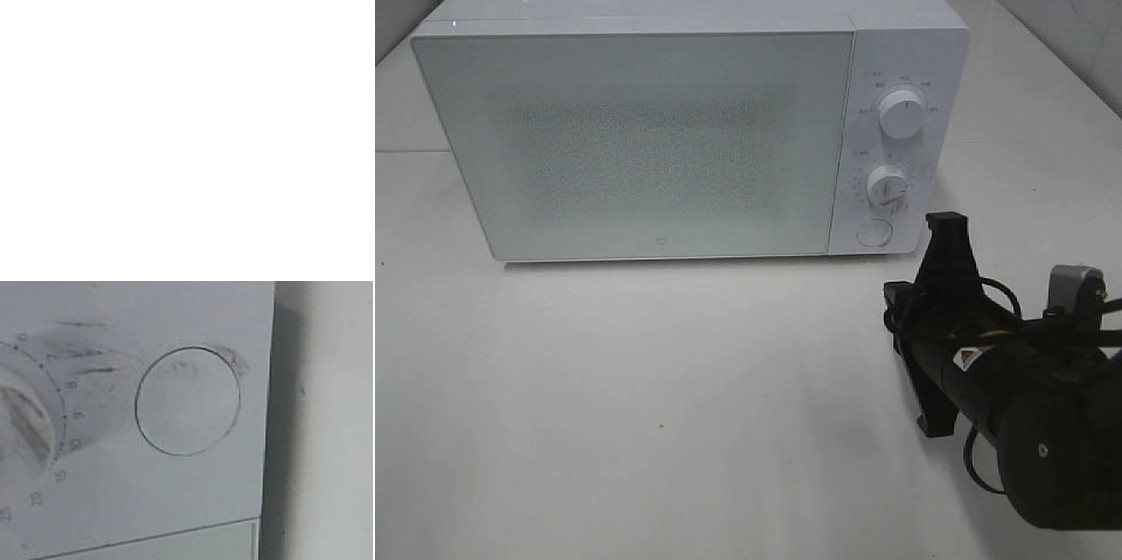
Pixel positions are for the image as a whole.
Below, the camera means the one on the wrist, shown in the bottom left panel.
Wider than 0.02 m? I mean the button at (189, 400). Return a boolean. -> true
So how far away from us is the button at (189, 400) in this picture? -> approx. 8.7 in
